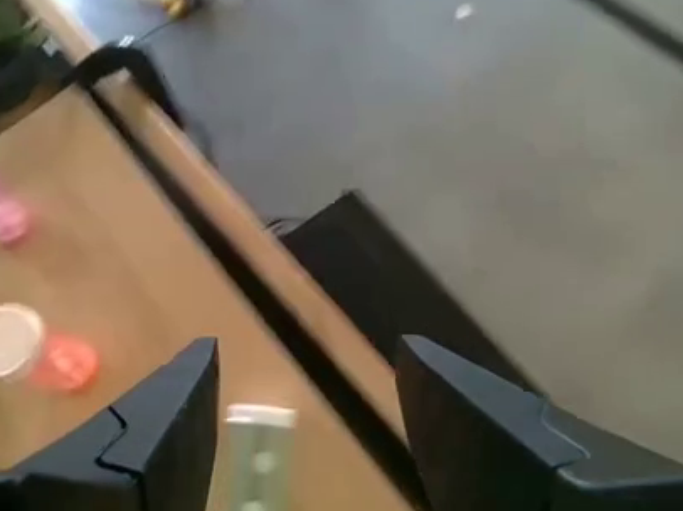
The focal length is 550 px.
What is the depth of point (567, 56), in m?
1.419
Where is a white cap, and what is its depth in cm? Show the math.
Pixel: (5, 340)
Endpoints: (5, 305), (5, 377)
Span in pixels = 377 - 305 = 72 px
Real span ≈ 2.6 cm
Depth = focal length * real span / span in pixels = 550 * 2.6 / 72 = 19.9 cm
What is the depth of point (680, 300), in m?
1.168
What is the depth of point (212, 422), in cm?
9.2
